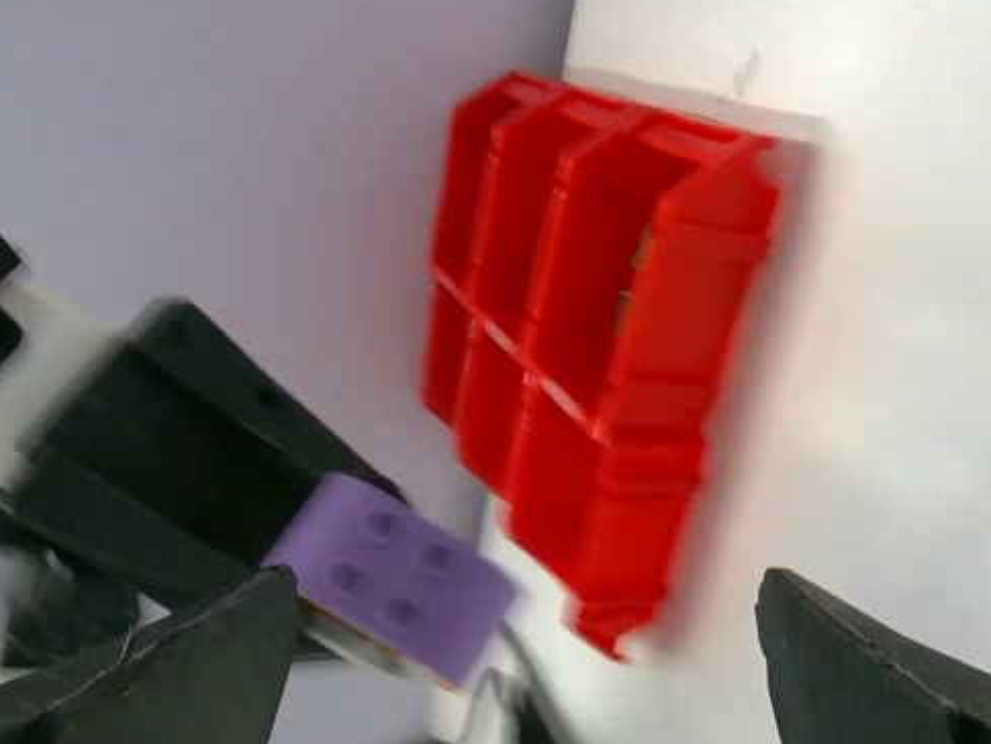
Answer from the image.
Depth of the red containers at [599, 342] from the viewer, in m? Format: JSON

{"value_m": 0.555}

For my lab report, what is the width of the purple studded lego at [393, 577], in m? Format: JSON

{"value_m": 0.033}

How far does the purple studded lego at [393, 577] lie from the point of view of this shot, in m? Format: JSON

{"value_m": 0.203}

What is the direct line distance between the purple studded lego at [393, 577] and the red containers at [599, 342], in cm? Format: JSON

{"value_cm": 37.8}

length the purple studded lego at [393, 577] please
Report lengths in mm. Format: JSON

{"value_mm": 62}

